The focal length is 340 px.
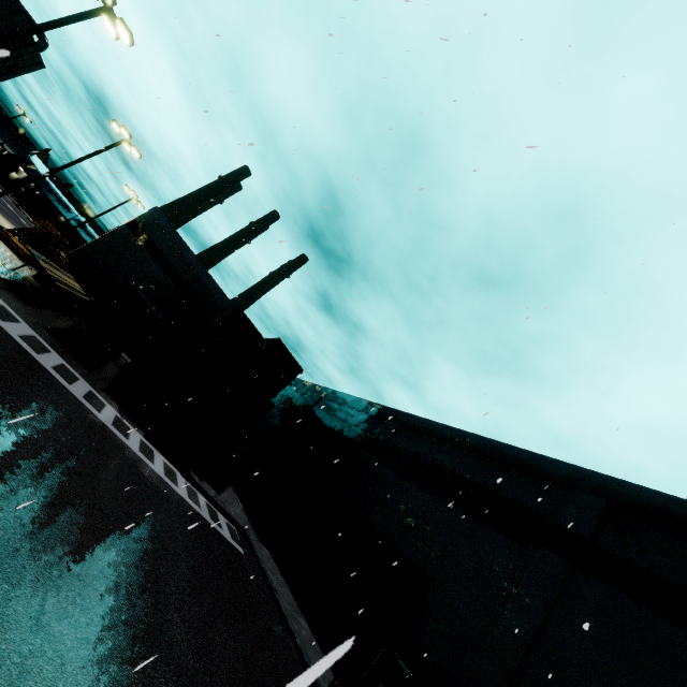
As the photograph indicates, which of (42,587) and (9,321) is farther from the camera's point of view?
(9,321)

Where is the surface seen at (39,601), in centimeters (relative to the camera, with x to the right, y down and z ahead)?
(-396, 336, 447)

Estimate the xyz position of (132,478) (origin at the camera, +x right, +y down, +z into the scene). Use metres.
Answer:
(-6.46, 4.13, 10.52)

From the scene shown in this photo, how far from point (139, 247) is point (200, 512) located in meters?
28.8

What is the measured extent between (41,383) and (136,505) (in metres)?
4.62

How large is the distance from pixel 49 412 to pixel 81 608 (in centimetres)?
602

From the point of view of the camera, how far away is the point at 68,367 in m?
13.6

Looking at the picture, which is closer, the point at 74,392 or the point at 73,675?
the point at 73,675

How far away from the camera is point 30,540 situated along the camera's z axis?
5.14 m

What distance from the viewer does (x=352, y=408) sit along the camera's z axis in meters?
26.2

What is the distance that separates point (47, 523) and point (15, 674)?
2695 mm

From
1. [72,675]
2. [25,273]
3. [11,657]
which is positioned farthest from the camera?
[25,273]

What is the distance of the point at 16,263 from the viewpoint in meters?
19.5

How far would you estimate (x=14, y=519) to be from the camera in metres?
5.20

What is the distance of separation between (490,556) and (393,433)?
9151 mm

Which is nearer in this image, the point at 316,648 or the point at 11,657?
the point at 11,657

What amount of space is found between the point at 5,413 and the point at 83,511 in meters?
2.67

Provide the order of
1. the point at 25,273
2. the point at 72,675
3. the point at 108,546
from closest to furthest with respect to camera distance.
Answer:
the point at 72,675 → the point at 108,546 → the point at 25,273

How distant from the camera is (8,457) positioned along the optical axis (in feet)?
20.2

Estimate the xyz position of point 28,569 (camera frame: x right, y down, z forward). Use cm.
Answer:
(-432, 310, 471)

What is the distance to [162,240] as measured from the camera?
34.2 metres

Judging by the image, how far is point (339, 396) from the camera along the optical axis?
28625 millimetres

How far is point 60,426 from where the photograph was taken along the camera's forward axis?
898cm
